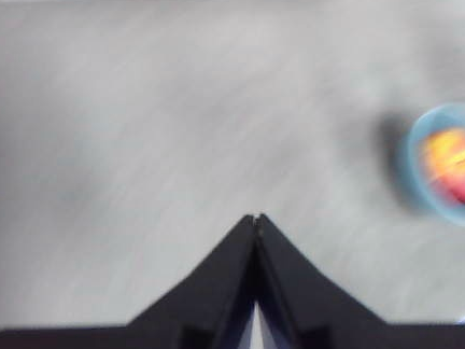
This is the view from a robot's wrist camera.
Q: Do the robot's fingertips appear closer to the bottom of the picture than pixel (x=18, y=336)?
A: No
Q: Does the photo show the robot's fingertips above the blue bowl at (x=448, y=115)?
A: No
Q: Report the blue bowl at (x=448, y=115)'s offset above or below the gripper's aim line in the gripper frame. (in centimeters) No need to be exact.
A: 9 centimeters down
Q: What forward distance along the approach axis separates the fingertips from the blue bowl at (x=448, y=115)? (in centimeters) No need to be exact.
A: 38 centimeters
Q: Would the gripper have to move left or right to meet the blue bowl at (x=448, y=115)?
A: Right
